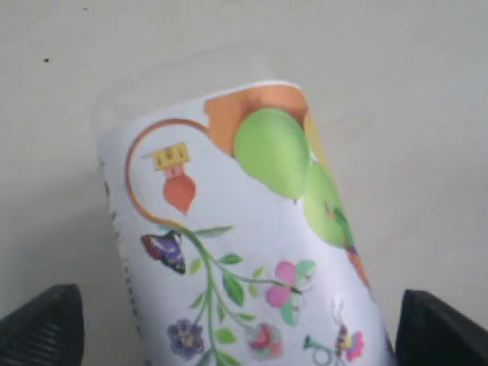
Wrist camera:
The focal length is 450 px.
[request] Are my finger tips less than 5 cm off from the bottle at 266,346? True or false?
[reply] true
